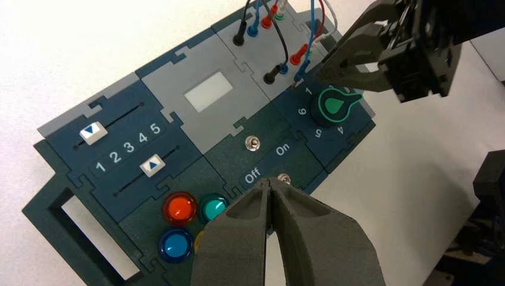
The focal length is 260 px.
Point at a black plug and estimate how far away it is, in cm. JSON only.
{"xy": [239, 37], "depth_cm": 29.0}
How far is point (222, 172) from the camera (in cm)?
26.7
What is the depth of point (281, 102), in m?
0.30
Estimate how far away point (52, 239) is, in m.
0.22
